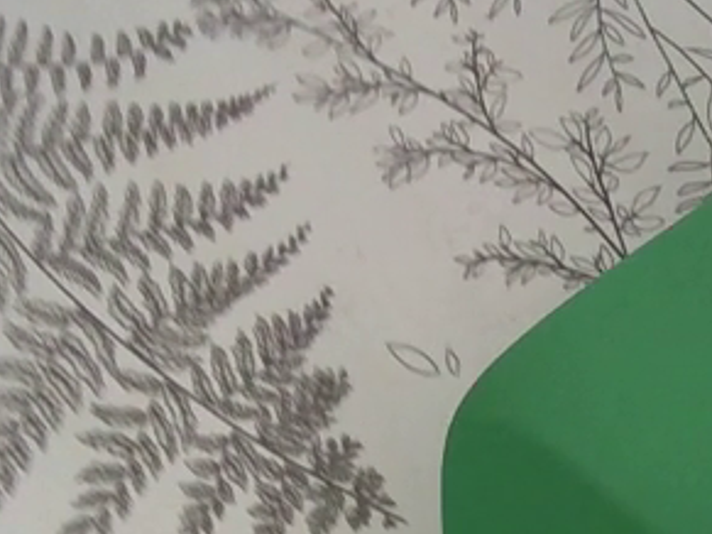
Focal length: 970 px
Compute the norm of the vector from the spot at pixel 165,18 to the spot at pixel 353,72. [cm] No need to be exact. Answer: About 4 cm
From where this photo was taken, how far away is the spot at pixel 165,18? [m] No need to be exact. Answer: About 0.19 m
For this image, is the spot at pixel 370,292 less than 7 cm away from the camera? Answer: No
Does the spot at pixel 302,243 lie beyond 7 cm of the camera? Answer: Yes
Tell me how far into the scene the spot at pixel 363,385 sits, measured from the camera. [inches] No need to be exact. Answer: About 6 in
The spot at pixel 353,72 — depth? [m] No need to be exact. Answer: About 0.18 m
